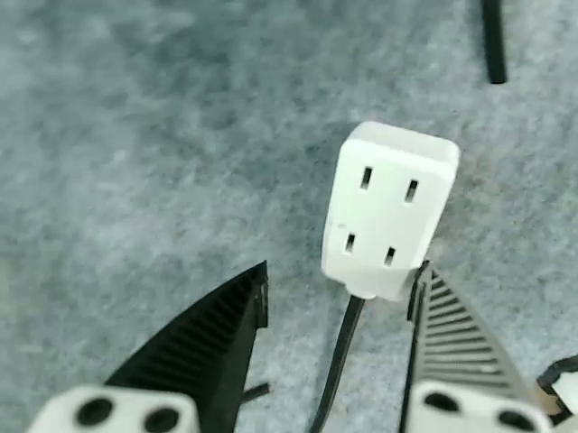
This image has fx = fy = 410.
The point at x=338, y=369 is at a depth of 17 centimetres.
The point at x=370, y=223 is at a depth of 12 centimetres.
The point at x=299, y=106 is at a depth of 12 centimetres.
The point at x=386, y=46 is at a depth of 11 centimetres.
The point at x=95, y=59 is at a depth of 11 centimetres.
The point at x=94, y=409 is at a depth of 7 centimetres.
